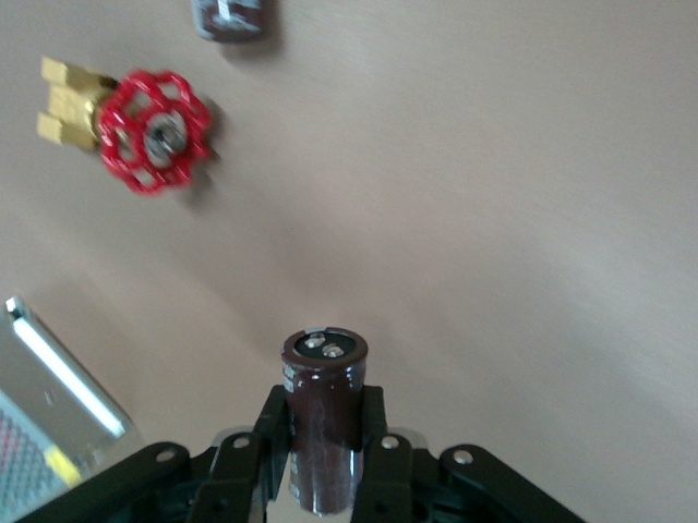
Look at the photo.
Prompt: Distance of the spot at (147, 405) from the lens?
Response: 24.9 cm

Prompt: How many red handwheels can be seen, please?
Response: Just one.

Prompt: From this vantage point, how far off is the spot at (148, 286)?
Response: 22.8 cm

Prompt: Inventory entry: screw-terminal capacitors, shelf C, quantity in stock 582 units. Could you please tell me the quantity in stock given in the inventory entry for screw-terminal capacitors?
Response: The quantity in stock is 582 units.

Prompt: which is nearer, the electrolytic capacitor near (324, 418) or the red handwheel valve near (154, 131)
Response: the electrolytic capacitor

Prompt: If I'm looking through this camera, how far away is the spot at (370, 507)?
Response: 8.6 cm

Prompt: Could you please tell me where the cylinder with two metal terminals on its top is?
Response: It is held between the black jaws of the gripper.

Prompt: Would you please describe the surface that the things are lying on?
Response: They are lying on a plain, smooth, greyish-beige surface.

